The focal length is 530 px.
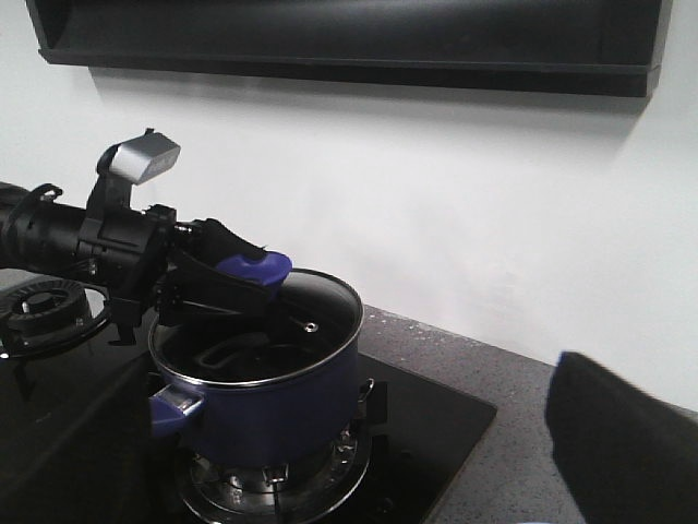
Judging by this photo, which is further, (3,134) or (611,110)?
(3,134)

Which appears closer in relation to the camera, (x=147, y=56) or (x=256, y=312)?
(x=256, y=312)

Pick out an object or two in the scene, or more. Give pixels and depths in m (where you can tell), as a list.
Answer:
- pot (267,399): 0.367 m
- glass lid (317,300)

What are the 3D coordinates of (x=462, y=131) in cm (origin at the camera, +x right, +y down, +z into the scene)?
(11.1, -12.0, 54.1)

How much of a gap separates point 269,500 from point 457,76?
38.3 centimetres

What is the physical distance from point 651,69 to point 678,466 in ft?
1.223

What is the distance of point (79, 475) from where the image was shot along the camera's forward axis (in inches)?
3.38

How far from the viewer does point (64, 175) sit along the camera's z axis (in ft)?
3.424

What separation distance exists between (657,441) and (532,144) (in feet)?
1.517

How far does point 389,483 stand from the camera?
1.497 ft

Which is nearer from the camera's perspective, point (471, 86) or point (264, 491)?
point (264, 491)

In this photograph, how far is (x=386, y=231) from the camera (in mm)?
648

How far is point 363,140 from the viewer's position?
61.4 centimetres

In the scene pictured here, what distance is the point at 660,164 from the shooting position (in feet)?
1.484

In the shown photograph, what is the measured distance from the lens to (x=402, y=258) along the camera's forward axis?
25.59 inches

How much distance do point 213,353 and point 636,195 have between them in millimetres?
380

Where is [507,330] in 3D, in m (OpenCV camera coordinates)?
(0.175, 0.090, 0.606)

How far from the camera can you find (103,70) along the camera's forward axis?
0.845 meters
